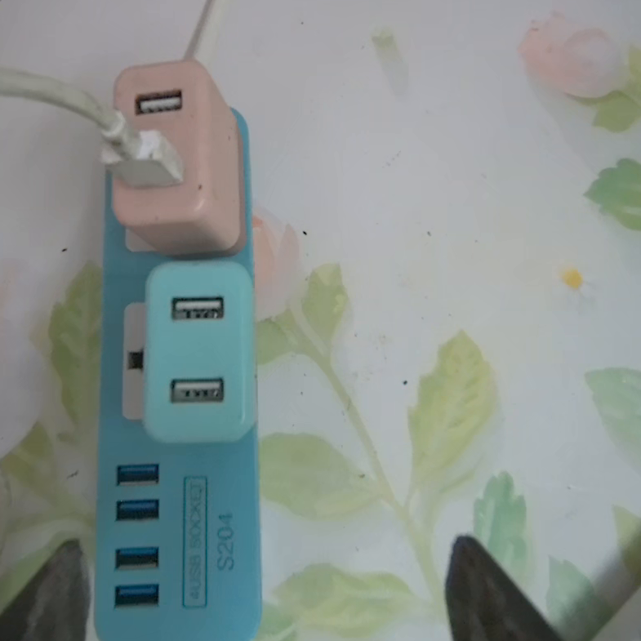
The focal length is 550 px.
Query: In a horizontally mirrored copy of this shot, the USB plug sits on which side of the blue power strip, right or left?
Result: Right
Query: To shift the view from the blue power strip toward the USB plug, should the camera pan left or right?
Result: Left
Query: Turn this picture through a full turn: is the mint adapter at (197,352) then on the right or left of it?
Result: Left
